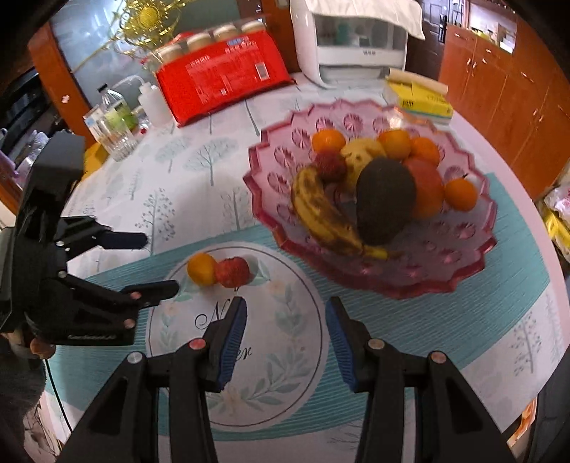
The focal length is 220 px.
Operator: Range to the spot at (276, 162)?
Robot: Its depth is about 23.5 cm.
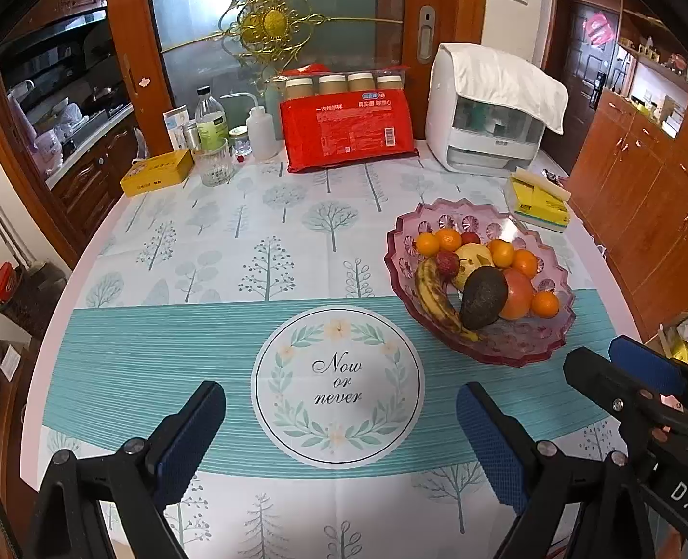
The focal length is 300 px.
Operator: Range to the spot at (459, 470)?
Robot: Its depth is about 25.8 cm.
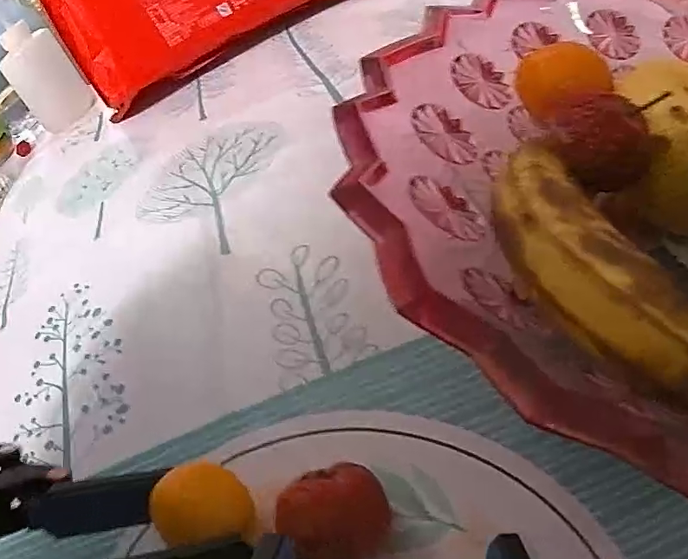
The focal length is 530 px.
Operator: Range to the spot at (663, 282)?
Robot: Its depth is about 10.7 cm.
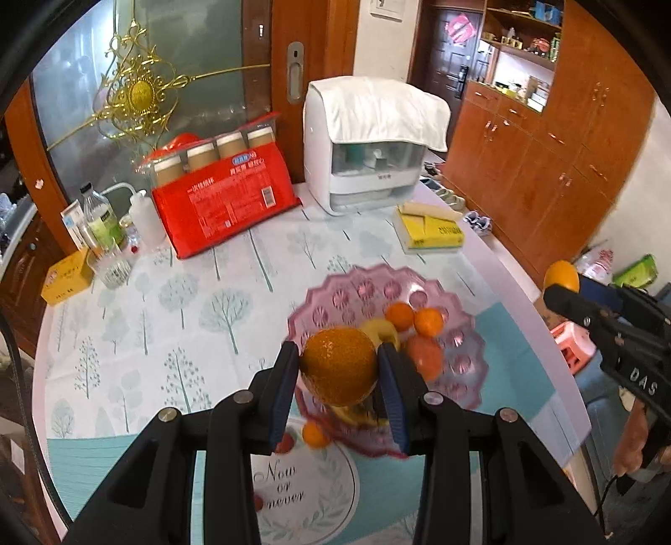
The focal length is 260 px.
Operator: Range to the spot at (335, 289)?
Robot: Its depth is about 37.7 cm.
